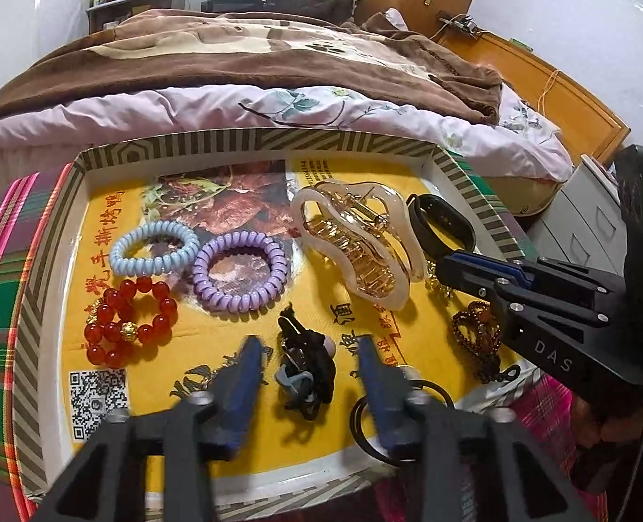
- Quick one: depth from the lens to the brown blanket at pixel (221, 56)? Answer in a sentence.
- I'd estimate 546 mm.
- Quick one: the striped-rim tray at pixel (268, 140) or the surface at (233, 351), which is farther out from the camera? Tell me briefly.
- The striped-rim tray at pixel (268, 140), I'd say.
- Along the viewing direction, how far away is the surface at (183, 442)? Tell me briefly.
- 57 mm from the camera.
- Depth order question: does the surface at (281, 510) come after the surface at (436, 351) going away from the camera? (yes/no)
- no
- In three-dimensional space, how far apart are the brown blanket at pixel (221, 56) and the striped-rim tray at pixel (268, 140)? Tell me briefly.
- Straight line: 560 mm.
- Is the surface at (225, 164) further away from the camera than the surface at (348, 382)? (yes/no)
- yes
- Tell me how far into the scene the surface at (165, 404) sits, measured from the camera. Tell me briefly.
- Depth: 109 mm.
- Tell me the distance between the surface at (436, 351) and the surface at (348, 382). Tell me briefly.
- Looks like 61 mm.
